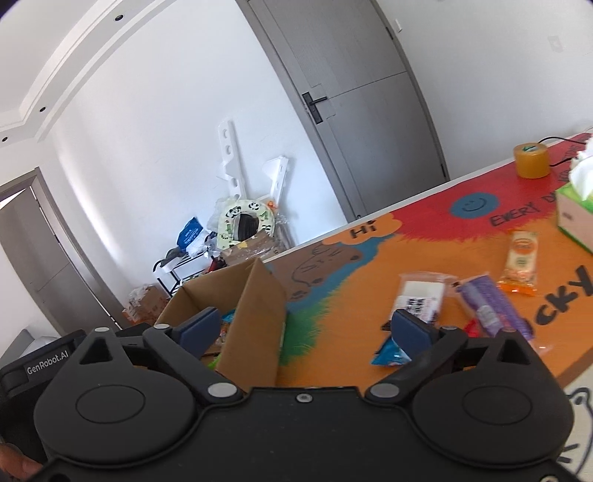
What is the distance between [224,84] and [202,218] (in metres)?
1.039

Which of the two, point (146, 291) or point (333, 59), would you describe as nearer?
point (333, 59)

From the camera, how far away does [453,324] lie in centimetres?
25.5

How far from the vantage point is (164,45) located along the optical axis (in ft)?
4.831

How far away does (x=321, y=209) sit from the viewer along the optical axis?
2023mm

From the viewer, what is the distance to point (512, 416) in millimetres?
38

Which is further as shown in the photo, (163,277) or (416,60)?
(163,277)

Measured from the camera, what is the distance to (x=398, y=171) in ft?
6.160

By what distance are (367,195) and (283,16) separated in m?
1.445

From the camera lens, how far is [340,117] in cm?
173.2

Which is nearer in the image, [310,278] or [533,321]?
[533,321]

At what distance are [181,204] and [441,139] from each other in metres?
2.016

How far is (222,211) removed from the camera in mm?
1696

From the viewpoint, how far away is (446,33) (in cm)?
89.4

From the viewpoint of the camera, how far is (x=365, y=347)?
0.957 ft

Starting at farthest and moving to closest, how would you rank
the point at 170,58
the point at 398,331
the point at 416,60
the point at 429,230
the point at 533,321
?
1. the point at 170,58
2. the point at 416,60
3. the point at 429,230
4. the point at 533,321
5. the point at 398,331

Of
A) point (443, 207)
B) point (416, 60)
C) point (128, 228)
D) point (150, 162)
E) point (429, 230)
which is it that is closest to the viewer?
point (429, 230)

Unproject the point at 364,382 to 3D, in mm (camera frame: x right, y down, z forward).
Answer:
(60, 138, 252)

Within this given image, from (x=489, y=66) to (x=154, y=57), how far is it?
2.147 m

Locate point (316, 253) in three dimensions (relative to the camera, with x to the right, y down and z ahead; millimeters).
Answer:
(24, 17, 539)

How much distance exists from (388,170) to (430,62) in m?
0.848

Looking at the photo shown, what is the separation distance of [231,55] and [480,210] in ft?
6.136

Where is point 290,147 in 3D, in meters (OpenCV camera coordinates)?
(-0.095, -0.675, 1.830)
